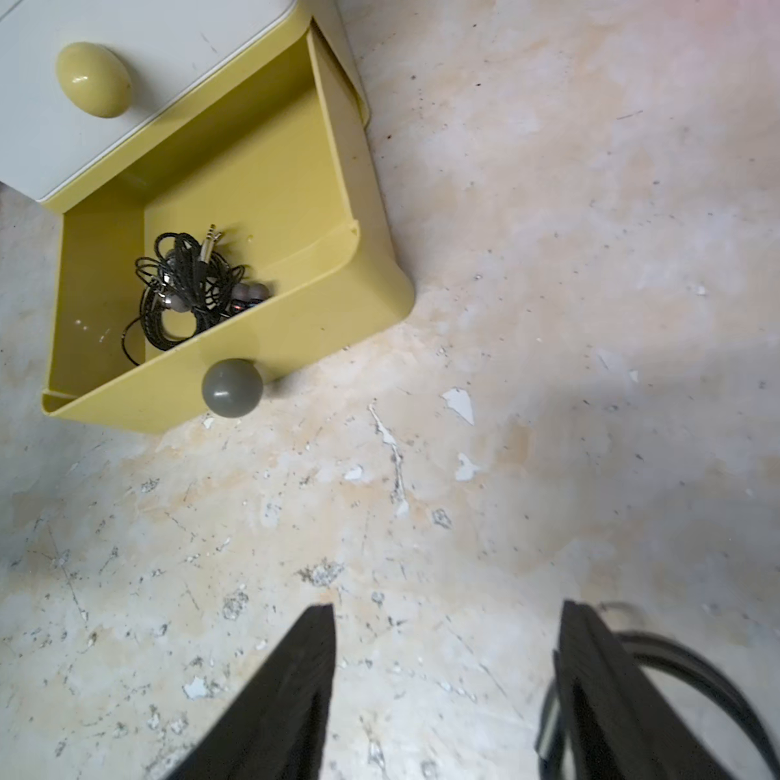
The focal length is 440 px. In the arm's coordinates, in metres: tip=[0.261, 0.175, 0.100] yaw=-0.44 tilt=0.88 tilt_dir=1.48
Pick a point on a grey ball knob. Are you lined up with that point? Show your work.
Grey ball knob: at (234, 383)
Going straight down, the gripper lands at: (524, 593)
Error right in the picture: about -0.129 m
Error up in the picture: about 0.087 m
Picture right, in the arm's axes = (cos(yaw), sin(yaw)) = (cos(-0.44), sin(-0.44)) = (0.905, -0.426)
Picture up, in the arm's axes = (-sin(yaw), cos(yaw)) = (0.426, 0.905)
Move = error right * picture right + error up * picture up = -0.129 * (0.905, -0.426) + 0.087 * (0.426, 0.905) = (-0.080, 0.134) m
Target = tip + move = (0.261, 0.175) + (-0.080, 0.134) = (0.181, 0.309) m
Length of the move = sqrt((-0.080)^2 + 0.134^2) = 0.156 m
Lined up (within 0.02 m)? 0.156 >= 0.02, so no
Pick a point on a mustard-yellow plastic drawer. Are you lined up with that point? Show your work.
Mustard-yellow plastic drawer: at (264, 169)
Going straight down, the gripper lands at: (524, 593)
Error right in the picture: about -0.161 m
Error up in the picture: about 0.247 m
Picture right, in the arm's axes = (cos(yaw), sin(yaw)) = (cos(-0.44), sin(-0.44)) = (0.905, -0.426)
Picture up, in the arm's axes = (-sin(yaw), cos(yaw)) = (0.426, 0.905)
Move = error right * picture right + error up * picture up = -0.161 * (0.905, -0.426) + 0.247 * (0.426, 0.905) = (-0.040, 0.292) m
Target = tip + move = (0.261, 0.175) + (-0.040, 0.292) = (0.221, 0.467) m
Length of the move = sqrt((-0.040)^2 + 0.292^2) = 0.295 m
Lined up (within 0.02 m)? 0.295 >= 0.02, so no
